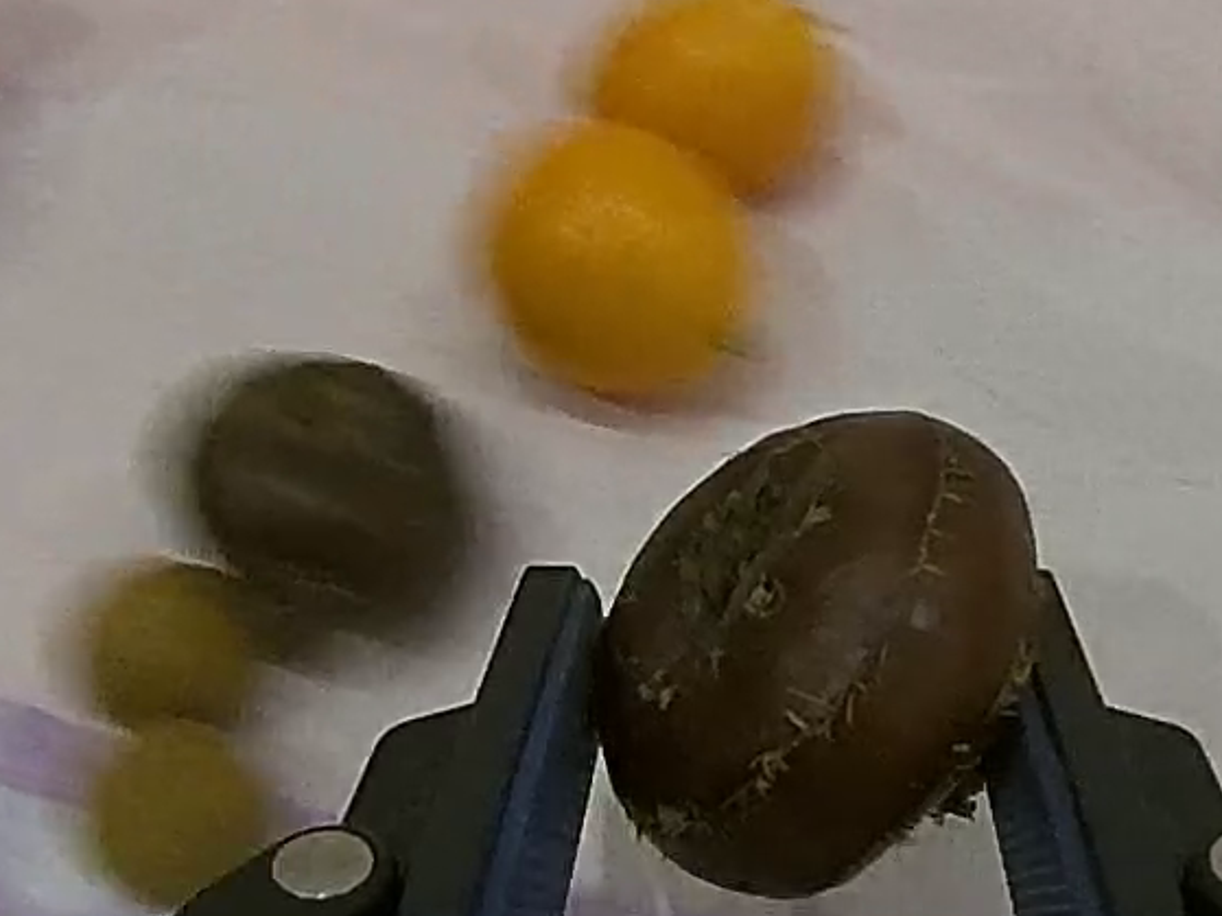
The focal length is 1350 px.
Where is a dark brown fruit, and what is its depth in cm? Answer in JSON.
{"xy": [820, 630], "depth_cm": 9.4}
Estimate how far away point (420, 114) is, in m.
0.234
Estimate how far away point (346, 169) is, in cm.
22.6
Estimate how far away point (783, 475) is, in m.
0.107
